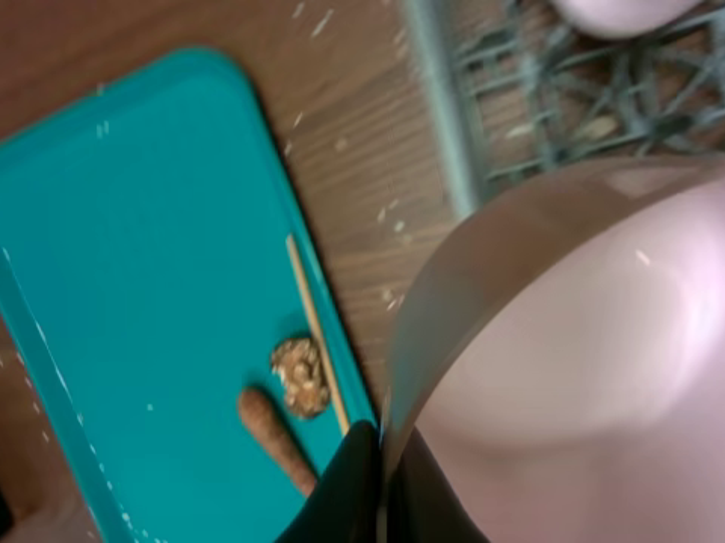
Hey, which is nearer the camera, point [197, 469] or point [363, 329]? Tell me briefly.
Point [363, 329].
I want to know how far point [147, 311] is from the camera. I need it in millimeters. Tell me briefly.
About 419 millimeters from the camera.
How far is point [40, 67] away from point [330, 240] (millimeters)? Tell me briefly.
That's roughly 279 millimeters.
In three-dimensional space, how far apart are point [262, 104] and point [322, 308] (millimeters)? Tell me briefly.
The distance is about 154 millimeters.
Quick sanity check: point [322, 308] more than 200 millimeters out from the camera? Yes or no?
yes
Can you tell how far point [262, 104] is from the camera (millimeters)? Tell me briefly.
Around 355 millimeters.
